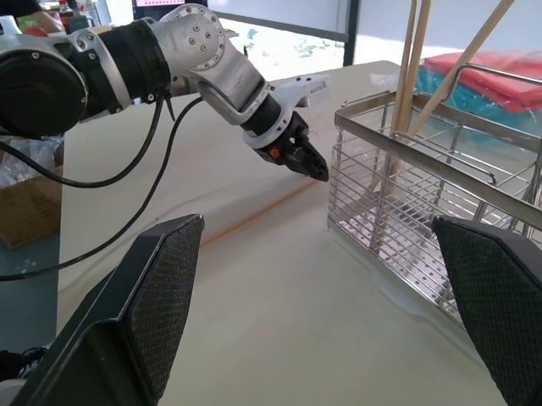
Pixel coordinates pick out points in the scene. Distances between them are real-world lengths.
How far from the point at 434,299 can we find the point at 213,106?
0.935 feet

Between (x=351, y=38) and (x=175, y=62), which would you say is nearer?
(x=175, y=62)

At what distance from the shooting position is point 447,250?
3.71 inches

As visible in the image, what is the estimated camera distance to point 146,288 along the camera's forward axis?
0.209ft

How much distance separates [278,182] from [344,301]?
0.643 feet

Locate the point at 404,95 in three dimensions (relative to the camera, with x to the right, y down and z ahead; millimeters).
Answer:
(122, -96, 293)

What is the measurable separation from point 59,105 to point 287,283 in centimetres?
24.0

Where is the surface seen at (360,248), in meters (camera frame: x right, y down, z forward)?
(0.097, 0.047, 0.346)

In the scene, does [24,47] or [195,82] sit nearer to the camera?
[24,47]

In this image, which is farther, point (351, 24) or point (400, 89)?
point (351, 24)

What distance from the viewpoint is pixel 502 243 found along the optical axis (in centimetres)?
7.3

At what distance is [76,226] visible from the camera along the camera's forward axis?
0.390 metres

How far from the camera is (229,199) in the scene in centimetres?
42.2

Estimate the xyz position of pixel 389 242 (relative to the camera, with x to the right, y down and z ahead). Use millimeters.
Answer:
(123, 39, 334)

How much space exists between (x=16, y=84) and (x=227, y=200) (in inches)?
9.61

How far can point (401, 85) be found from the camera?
29.0 cm

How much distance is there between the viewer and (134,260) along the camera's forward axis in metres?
0.069

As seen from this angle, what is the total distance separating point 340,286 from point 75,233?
300 mm

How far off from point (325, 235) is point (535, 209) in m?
0.211

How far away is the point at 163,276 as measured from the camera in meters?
0.071

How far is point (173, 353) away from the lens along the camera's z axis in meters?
0.075

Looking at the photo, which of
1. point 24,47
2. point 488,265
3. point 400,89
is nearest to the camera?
point 488,265

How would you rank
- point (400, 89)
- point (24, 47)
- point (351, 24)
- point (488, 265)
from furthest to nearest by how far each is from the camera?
1. point (351, 24)
2. point (400, 89)
3. point (24, 47)
4. point (488, 265)
